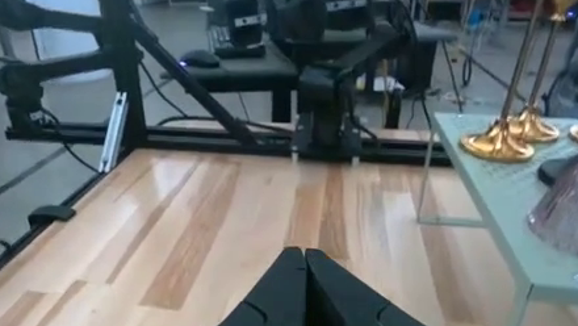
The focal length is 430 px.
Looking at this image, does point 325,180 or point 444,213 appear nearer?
point 444,213

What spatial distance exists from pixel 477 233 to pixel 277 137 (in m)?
0.387

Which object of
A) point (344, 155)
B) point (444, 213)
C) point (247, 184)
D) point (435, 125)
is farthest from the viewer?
point (344, 155)

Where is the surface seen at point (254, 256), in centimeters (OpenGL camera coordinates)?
(-4.3, -11.4, -50.8)

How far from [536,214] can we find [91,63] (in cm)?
76.2

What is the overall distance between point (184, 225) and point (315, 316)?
509mm

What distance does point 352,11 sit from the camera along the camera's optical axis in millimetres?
539

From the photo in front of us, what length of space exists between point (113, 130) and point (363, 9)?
0.458 meters

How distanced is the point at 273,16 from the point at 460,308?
393 millimetres

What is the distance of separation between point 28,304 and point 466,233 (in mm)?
532

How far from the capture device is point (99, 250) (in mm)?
510

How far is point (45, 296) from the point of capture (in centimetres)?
43.2

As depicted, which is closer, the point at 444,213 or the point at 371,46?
the point at 444,213

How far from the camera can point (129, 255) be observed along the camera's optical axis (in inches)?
19.74

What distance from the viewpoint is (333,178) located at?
70.8 cm

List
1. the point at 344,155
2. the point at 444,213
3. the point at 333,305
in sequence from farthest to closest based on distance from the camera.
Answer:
1. the point at 344,155
2. the point at 444,213
3. the point at 333,305

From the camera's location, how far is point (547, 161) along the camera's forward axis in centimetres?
39.1

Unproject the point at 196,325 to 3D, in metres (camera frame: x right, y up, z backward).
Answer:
(-0.091, -0.160, -0.405)

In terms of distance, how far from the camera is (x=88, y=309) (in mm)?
417

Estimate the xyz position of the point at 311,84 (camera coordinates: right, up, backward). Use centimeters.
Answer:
(3.6, 12.6, -70.8)

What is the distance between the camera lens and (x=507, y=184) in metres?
0.363

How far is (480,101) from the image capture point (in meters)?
3.396

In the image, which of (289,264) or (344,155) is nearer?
(289,264)
